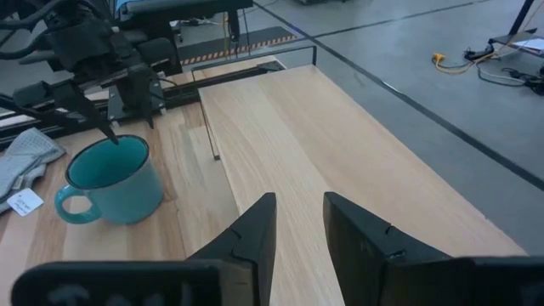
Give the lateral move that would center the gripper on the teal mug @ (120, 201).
Something like 8.7 in to the left.
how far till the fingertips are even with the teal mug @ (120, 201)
Around 9.3 in forward.
